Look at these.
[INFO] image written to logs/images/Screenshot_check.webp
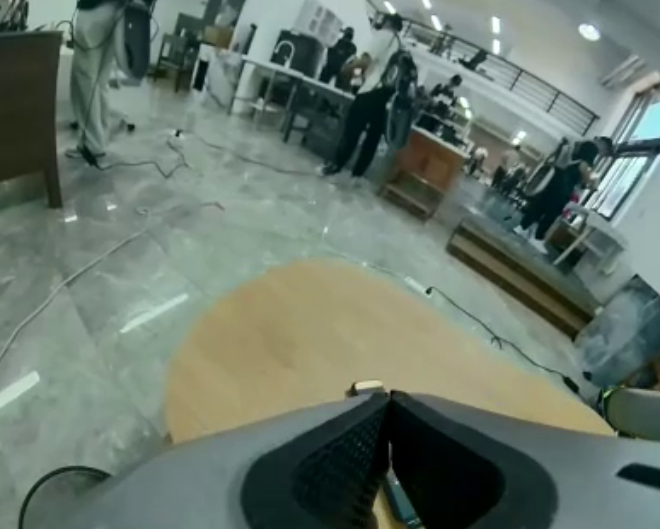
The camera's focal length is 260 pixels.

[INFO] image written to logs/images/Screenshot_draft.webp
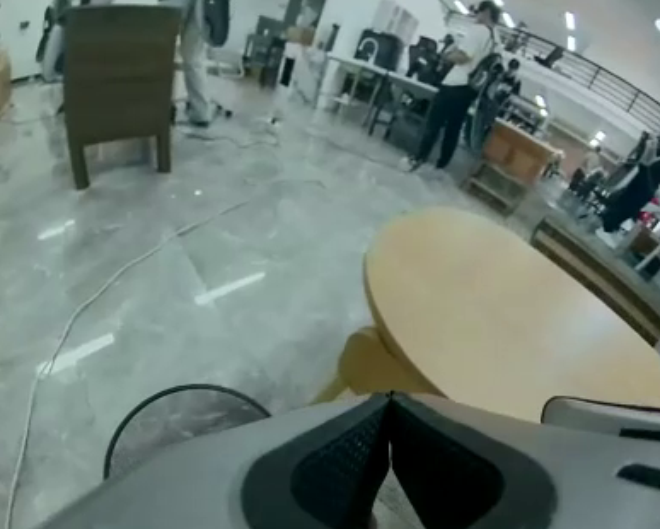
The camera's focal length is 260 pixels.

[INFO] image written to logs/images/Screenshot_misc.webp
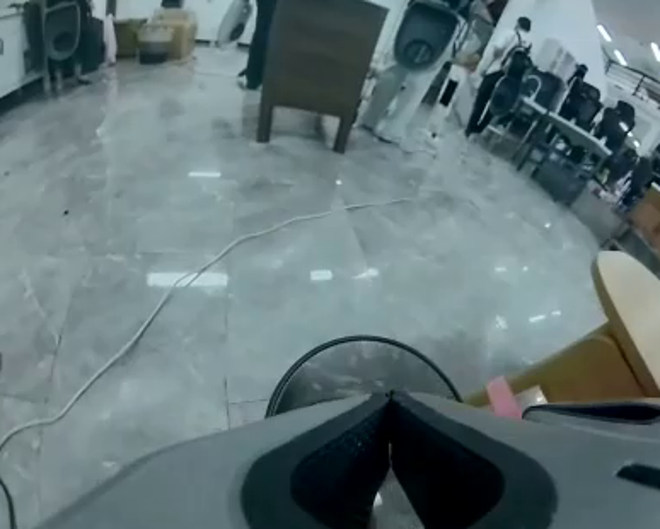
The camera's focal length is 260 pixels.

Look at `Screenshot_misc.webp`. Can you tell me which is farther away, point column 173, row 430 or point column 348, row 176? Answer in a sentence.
I'd go with point column 348, row 176.
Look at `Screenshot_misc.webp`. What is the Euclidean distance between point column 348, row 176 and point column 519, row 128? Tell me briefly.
About 305.4 cm.
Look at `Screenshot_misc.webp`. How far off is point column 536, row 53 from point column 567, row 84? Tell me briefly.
115.3 cm
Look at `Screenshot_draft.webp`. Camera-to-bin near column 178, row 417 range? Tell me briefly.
Approximately 48.3 cm.
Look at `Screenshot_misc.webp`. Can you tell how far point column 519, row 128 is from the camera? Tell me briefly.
Around 256.2 cm.
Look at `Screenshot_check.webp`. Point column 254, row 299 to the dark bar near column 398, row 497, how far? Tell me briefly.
Close to 32.2 cm.
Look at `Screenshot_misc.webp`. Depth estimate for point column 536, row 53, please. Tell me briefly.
Approximately 260.3 cm.
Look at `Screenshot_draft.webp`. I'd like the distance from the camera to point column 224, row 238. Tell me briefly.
92.8 cm or so.
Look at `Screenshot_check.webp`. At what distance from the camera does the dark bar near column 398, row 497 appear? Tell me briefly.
Roughly 22.0 cm from the viewpoint.
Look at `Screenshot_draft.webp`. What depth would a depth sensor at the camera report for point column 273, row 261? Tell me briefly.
Depth: 90.0 cm.
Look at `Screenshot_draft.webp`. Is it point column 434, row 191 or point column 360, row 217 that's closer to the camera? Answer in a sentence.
Point column 360, row 217 is nearer the lens.
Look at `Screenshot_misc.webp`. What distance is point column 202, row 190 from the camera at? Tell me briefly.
Estimated at 86.9 cm.
